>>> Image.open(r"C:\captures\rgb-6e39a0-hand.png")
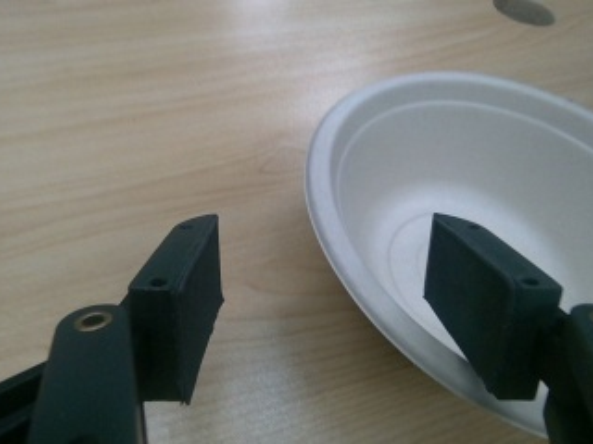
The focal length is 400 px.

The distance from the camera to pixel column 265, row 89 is 9 inches.
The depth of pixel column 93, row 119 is 7 inches.
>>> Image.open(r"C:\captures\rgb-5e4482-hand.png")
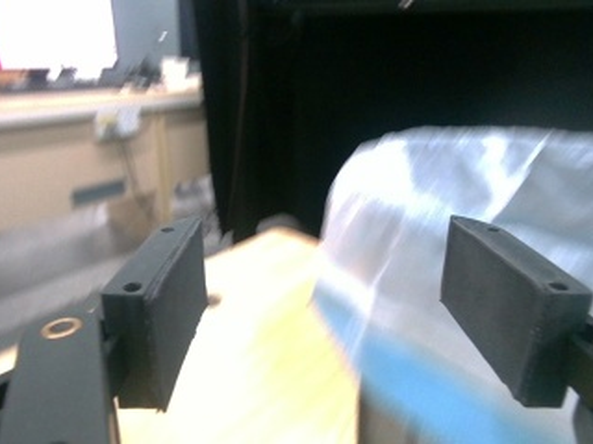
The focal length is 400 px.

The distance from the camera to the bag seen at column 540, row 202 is 13 inches.
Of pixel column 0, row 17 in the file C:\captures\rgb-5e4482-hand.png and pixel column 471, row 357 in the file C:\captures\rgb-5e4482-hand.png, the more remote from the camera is pixel column 0, row 17 in the file C:\captures\rgb-5e4482-hand.png.
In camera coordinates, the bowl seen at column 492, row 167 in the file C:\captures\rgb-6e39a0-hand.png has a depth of 6 inches.
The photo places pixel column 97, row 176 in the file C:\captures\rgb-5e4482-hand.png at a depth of 60 inches.
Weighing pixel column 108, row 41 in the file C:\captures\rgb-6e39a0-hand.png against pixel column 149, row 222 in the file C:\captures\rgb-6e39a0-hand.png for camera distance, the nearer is pixel column 149, row 222 in the file C:\captures\rgb-6e39a0-hand.png.
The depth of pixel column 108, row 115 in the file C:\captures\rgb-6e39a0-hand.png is 7 inches.
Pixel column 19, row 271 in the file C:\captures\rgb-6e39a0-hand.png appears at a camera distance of 5 inches.
